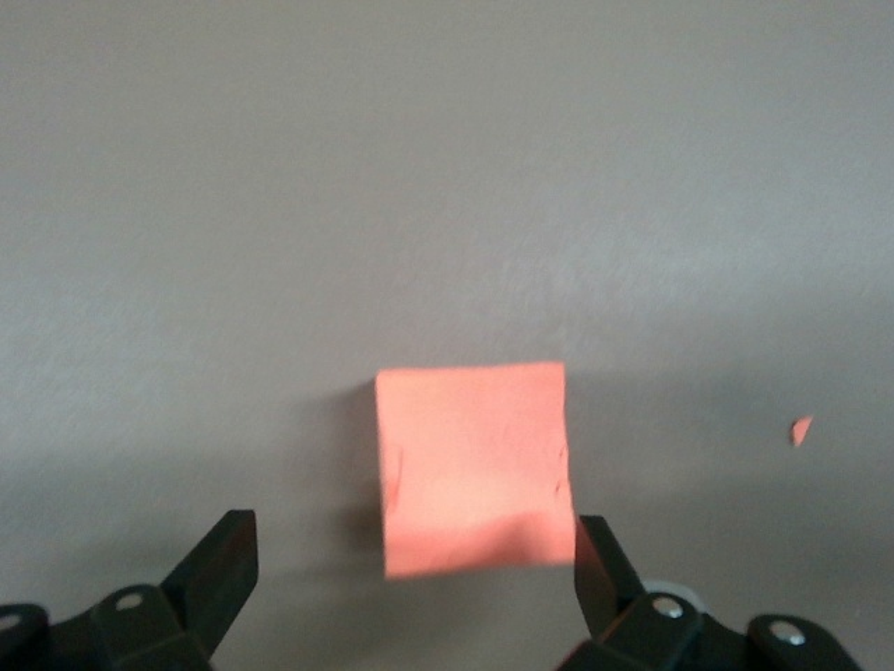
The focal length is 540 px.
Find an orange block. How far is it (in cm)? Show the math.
Position in the image: (472, 446)
Edges: (469, 368), (481, 566)
Size in the image = √((481 - 469)² + (566 - 368)²) = 198 px
Actual size ≈ 6.1 cm
Distance from the camera = focal length · actual size / size in the image = 540 · 6.1 / 198 = 16.6 cm
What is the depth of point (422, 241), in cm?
22.2
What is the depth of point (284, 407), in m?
0.21
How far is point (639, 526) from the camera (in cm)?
22.4
